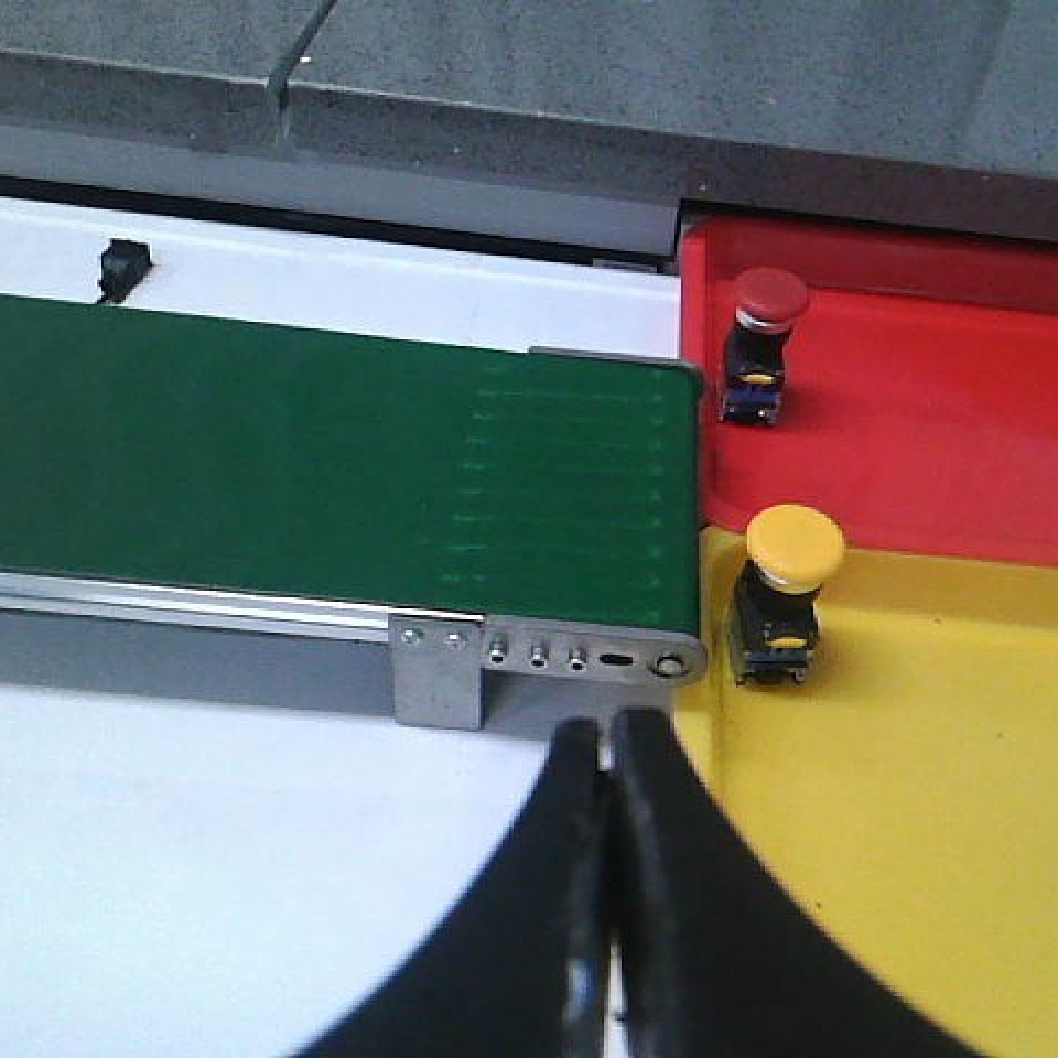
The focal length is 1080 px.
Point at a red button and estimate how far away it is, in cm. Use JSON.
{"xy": [774, 296], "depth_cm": 51.8}
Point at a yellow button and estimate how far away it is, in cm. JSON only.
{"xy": [794, 541], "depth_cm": 41.0}
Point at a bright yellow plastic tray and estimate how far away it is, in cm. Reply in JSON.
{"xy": [1030, 787], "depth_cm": 42.9}
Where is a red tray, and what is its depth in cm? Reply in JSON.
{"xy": [995, 402], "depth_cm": 59.2}
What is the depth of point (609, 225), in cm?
64.4
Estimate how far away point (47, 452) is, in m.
0.416
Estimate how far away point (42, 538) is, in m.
0.388
